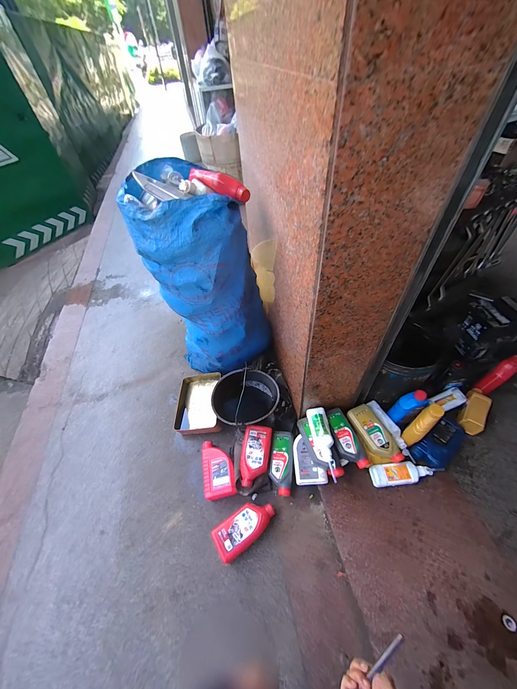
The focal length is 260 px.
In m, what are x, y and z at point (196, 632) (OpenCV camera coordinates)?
(-0.189, 0.876, 0.793)

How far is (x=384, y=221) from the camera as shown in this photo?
1.599ft

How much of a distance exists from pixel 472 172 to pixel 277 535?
114.2 cm

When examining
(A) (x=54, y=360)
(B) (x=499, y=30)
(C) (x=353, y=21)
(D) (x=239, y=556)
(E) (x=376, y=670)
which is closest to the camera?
(C) (x=353, y=21)

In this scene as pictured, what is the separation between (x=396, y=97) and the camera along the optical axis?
34.9 centimetres

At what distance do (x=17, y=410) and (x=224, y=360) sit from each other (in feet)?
4.801

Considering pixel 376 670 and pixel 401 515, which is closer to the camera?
pixel 376 670

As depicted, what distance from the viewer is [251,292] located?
3.558 ft

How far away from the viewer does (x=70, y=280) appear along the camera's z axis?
212.7 cm

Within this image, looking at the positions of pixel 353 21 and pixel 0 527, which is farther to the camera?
pixel 0 527

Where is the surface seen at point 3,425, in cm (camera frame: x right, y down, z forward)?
(-152.9, 48.4, 156.7)

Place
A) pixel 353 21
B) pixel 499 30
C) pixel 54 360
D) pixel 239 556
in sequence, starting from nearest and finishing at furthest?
pixel 353 21 < pixel 499 30 < pixel 239 556 < pixel 54 360

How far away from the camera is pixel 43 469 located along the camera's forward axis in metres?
1.135

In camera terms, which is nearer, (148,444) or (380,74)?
(380,74)

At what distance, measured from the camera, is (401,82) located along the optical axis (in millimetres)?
338

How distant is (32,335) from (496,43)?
8.107 feet

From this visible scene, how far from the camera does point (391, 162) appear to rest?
411 mm

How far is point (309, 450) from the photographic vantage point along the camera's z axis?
104.0cm

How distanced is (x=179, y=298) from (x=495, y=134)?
0.843m

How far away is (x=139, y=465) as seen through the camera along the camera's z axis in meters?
1.127

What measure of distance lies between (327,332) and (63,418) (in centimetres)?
136.3

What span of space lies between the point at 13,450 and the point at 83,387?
0.382m

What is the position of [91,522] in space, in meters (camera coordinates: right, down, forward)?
(-0.635, 0.674, 0.989)
